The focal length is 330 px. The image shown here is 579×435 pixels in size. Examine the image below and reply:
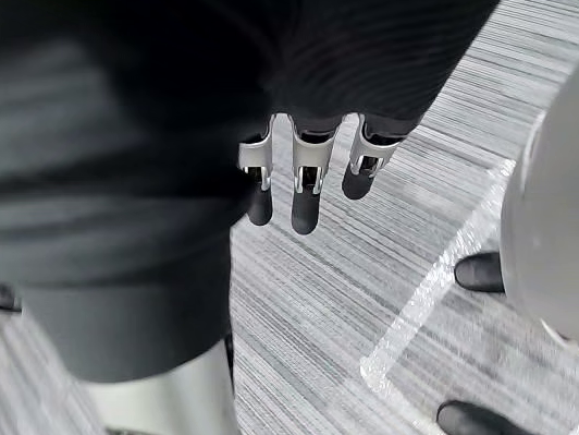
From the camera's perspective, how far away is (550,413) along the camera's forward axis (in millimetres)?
439

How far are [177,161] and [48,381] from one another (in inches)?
52.97

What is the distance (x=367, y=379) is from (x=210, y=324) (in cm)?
56.3

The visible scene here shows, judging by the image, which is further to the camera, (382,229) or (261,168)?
(382,229)

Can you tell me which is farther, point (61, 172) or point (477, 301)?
point (477, 301)

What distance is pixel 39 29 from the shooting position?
0.037m

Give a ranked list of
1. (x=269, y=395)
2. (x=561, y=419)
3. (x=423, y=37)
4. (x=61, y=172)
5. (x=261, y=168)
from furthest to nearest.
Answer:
(x=269, y=395)
(x=561, y=419)
(x=261, y=168)
(x=423, y=37)
(x=61, y=172)

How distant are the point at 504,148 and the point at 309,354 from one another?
46.7 centimetres

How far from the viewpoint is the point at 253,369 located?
2.128 ft

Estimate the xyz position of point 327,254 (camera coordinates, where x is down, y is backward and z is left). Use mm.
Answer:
(70, -616, -70)

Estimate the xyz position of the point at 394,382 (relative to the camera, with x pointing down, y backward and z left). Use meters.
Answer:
(0.269, -0.525, -0.171)

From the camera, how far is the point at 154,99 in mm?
45

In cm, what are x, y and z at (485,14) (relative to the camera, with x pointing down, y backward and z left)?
(-3.8, -6.6, -3.7)

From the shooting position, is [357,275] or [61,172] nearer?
[61,172]

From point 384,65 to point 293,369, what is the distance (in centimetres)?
62.3

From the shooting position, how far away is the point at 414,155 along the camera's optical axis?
0.578 metres

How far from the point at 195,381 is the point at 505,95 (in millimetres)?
631

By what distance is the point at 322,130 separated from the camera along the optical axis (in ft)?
0.407

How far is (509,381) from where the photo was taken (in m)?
0.463

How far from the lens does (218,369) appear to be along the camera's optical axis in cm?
6.7

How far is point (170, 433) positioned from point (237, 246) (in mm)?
668

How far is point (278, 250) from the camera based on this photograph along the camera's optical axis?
66.8 centimetres

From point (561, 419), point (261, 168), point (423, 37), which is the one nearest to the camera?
point (423, 37)
